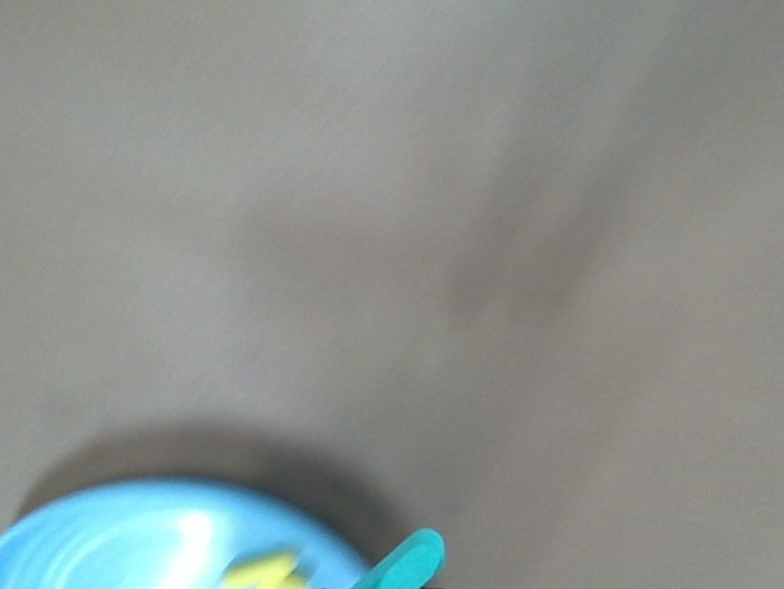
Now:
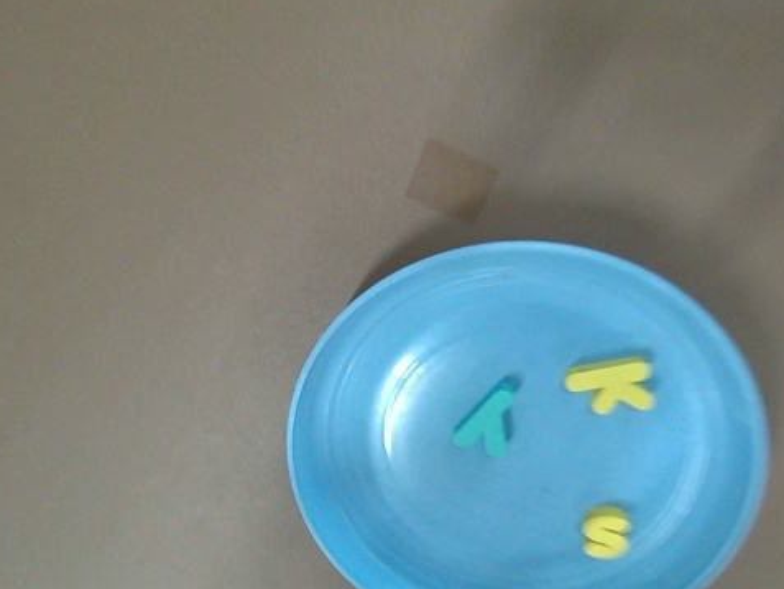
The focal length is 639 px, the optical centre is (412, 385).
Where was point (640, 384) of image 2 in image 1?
[294, 571]
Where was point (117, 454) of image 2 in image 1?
out of view
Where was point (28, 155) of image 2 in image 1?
out of view
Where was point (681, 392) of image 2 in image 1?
[332, 575]
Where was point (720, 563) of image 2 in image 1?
out of view
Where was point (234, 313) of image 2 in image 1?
out of view
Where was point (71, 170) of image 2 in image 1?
out of view
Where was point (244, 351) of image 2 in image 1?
out of view
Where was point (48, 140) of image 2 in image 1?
out of view
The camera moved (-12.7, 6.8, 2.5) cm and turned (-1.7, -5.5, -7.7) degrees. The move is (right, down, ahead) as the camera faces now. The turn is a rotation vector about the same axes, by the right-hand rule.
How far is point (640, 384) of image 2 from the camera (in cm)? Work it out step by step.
In image 1: (294, 571)
Lens distortion: small
Without the rotation = (294, 571) rotated by (1.7, 5.5, 7.7) degrees = (335, 535)
Shift in x = 335 − 640 = -305 px
Pixels from centre = 335 − 412 = -77 px
Depth = (focal length × move right − pixels from centre × move ahead) / shift = (639 × (-12.7) − (-77) × 2.5) / (-305) = (-8115.3 − (-192.5)) / (-305) = -7922.8 / (-305) = 26.0 cm
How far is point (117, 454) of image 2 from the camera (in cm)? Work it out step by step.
In image 1: out of view, so can't triangulate
Estimated depth ≈ 32.6 cm
